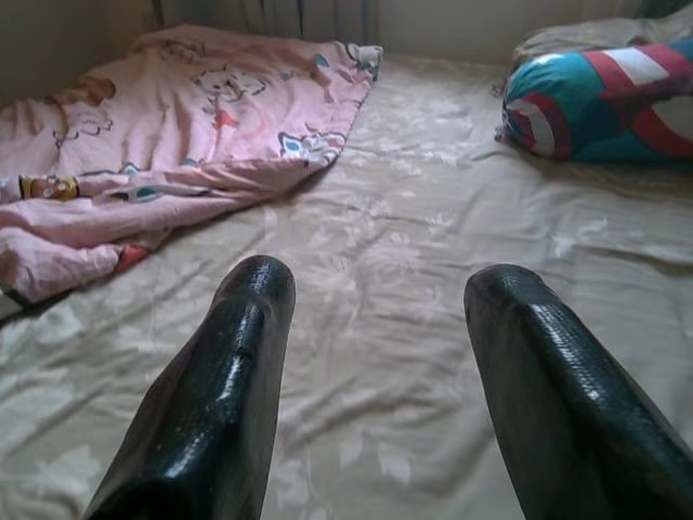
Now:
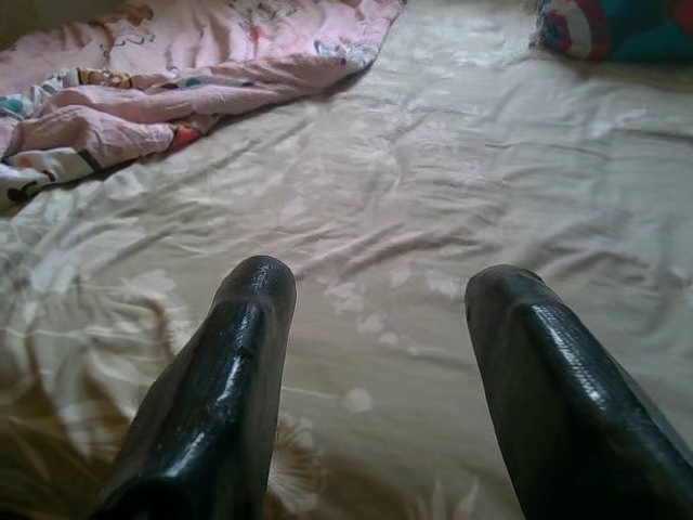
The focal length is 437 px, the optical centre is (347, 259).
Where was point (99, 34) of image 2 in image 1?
[54, 116]
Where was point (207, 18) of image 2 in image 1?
[171, 98]
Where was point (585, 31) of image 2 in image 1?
[548, 133]
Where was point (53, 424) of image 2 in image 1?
out of view
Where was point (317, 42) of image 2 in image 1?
[282, 134]
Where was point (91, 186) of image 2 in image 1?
[18, 328]
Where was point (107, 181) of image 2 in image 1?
[38, 320]
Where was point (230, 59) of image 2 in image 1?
[188, 158]
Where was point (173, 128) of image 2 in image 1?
[119, 250]
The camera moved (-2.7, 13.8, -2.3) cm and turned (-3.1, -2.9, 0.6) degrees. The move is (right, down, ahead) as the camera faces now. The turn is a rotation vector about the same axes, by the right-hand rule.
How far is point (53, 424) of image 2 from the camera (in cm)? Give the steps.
In image 1: out of view, so can't triangulate
Depth by eye ≈ 33.9 cm
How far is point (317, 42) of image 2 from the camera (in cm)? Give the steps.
In image 1: (282, 134)
Lens distortion: small
With the camera's turn undone = (282, 134) rotated by (3.1, 2.9, -0.6) degrees = (302, 109)
Disparity in y = 109 - 42 = 67 px
Pixels from centre = 109 - 259 = -150 px
Depth = (focal length * move down - pixels from centre * move ahead) / disparity = (437 * 13.8 - (-150) * (-2.3)) / 67 = (6030.6 - 345) / 67 = 5685.6 / 67 = 84.9 cm
